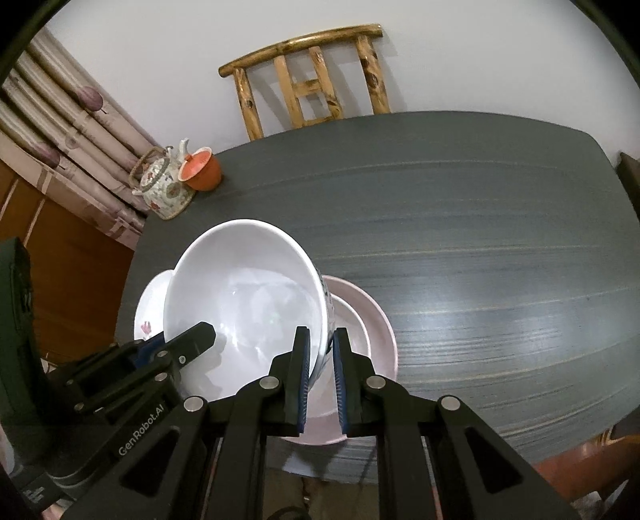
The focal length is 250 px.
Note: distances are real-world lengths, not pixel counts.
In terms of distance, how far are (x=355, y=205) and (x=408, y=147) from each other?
0.145 metres

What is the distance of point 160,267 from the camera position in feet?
1.398

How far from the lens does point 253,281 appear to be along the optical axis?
160 mm

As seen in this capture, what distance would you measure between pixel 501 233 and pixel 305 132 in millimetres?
394

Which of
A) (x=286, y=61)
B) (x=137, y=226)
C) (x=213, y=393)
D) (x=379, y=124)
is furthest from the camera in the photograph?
(x=137, y=226)

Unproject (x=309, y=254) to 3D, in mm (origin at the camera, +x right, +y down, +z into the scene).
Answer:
(-13, -24, 327)

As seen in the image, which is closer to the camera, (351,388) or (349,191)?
(351,388)

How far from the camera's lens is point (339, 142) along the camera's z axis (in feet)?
1.297

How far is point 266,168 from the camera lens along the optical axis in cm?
42.5

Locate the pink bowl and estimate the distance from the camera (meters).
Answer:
[372,320], 0.199 meters

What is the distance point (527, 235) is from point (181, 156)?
0.644 m

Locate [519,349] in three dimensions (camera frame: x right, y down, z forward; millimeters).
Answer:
(225, 86, 199)

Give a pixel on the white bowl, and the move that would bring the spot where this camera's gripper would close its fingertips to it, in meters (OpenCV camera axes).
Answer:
(244, 304), offset (-0.053, -0.014, 0.035)

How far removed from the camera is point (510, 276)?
0.758 ft

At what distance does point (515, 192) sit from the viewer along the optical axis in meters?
0.261

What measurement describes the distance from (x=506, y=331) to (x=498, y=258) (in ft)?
0.296

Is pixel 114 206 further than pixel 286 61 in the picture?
Yes

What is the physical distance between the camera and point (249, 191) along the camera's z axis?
0.416 metres

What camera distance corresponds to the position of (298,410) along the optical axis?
69mm
